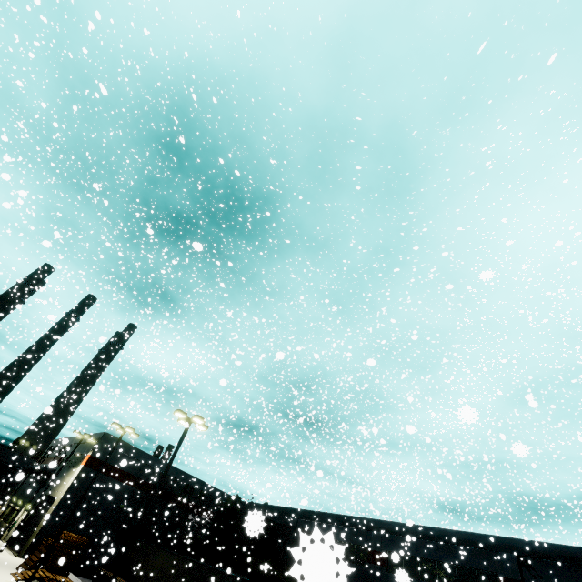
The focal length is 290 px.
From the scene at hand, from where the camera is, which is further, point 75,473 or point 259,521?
point 75,473

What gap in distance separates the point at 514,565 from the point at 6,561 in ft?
127

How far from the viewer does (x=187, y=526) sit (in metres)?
36.1

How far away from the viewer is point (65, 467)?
34.5 meters

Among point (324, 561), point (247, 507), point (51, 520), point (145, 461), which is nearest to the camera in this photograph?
point (324, 561)

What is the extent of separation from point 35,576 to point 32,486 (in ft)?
82.4

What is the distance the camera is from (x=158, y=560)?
2408 cm

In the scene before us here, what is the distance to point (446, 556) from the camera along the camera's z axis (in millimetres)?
24422

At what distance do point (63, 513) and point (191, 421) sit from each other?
22.9 metres

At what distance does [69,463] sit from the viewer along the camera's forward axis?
34.9 metres

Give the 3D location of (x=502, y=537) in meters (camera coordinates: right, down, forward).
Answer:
(16.67, 19.46, 22.94)

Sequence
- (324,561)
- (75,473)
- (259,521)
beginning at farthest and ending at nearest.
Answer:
(75,473) > (259,521) > (324,561)

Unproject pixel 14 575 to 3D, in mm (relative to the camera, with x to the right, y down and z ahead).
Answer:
(-18407, 18890, 19344)

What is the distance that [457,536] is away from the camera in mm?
24656

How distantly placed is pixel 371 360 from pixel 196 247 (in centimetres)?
420

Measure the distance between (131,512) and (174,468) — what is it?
18.9 ft

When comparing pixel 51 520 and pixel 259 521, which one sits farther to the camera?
pixel 51 520

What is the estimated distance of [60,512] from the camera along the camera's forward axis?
28.2 metres

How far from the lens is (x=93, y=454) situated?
31562 mm

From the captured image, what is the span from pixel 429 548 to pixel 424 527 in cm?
143

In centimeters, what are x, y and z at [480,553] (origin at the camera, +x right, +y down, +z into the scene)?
(1518, 2100, 2330)

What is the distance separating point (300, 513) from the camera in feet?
115

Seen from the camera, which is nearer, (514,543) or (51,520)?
(514,543)
